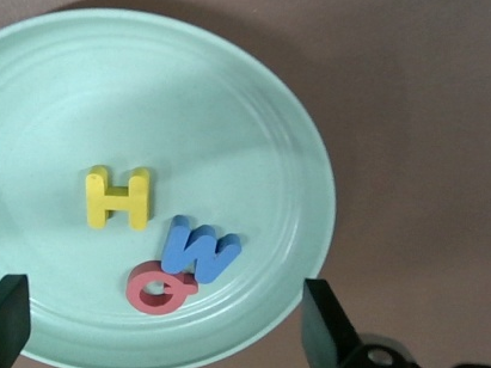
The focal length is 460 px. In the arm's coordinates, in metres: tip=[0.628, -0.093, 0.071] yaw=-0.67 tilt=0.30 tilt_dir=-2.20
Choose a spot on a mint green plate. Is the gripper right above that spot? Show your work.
Mint green plate: at (61, 94)
Where the gripper would land: (172, 195)
Gap right in the image ≈ -0.047 m
Gap up in the image ≈ 0.055 m
Image right, in the arm's axes = (cos(yaw), sin(yaw)) = (cos(-0.67), sin(-0.67)) = (0.784, -0.621)
Image up, in the arm's axes = (-sin(yaw), cos(yaw)) = (0.621, 0.784)
Move = gap right × image right + gap up × image up = -0.047 × (0.784, -0.621) + 0.055 × (0.621, 0.784) = (-0.003, 0.072) m
Target = tip + move = (0.628, -0.093) + (-0.003, 0.072) = (0.625, -0.021) m
Length of the move = √((-0.003)² + 0.072²) = 0.072 m
Lined up (within 0.02 m)? 0.072 ≥ 0.02, so no
